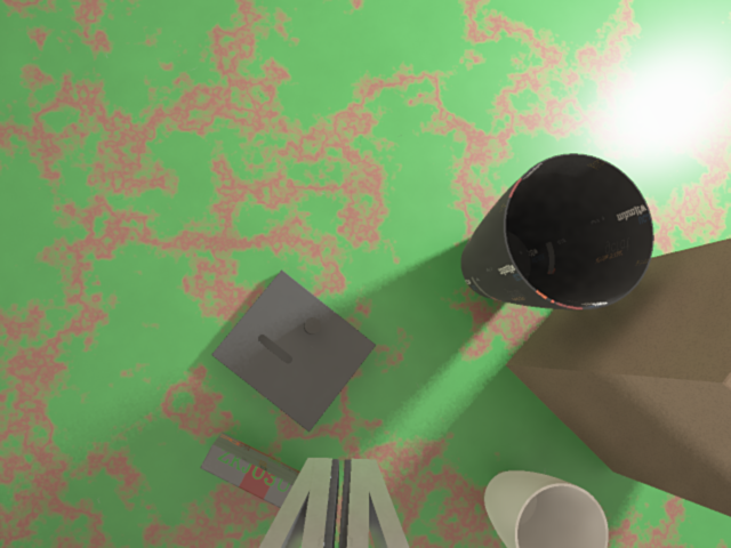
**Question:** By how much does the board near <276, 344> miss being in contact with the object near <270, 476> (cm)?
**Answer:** 3.1

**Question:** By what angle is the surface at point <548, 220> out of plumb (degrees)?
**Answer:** 8

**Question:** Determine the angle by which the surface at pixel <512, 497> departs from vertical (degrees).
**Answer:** 3

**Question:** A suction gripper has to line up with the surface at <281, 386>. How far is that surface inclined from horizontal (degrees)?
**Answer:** 0

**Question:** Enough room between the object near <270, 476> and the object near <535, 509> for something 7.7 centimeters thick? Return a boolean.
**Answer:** true

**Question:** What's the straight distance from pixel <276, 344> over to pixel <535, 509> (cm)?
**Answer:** 25.4

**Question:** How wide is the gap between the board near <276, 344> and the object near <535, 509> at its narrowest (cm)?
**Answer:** 14.2

